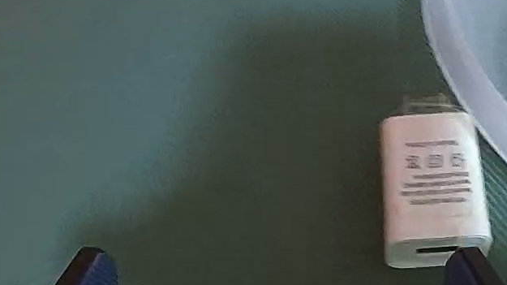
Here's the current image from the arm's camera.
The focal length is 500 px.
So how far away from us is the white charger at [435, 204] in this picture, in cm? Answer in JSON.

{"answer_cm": 13.3}

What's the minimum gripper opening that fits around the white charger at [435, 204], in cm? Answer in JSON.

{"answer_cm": 2.9}

